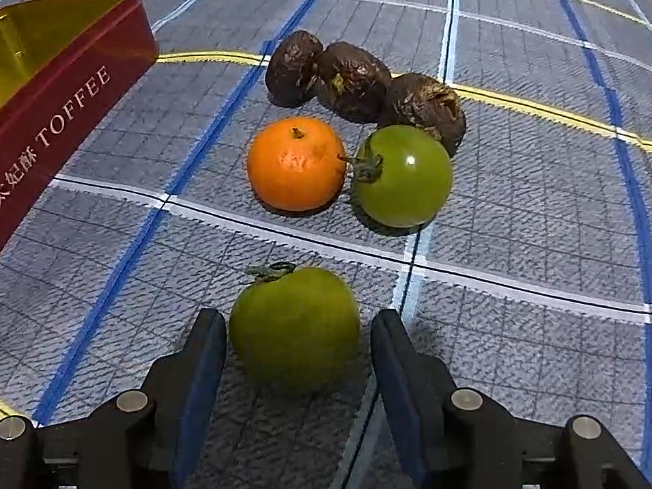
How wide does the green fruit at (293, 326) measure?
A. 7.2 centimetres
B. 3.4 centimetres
B.
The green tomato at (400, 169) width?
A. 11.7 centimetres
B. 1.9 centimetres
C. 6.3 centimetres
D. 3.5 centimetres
D.
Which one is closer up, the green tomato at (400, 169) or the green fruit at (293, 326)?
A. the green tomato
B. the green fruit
B.
